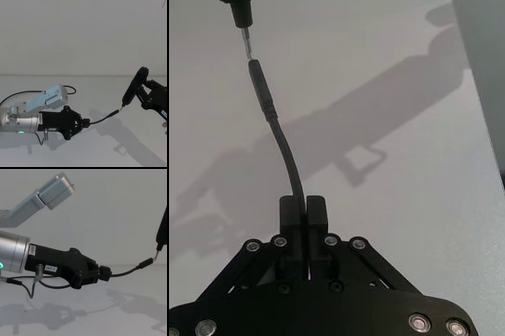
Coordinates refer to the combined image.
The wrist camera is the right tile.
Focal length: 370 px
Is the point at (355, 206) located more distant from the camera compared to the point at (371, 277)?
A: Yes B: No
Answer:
A
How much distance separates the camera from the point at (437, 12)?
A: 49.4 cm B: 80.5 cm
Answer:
A
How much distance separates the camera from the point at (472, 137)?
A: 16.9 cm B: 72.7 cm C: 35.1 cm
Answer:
C
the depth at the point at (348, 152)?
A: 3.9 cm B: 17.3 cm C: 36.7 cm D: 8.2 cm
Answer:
C
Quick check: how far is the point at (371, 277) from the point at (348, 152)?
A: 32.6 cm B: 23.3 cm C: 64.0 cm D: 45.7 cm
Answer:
B
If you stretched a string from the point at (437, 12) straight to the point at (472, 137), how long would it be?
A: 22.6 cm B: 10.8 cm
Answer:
A
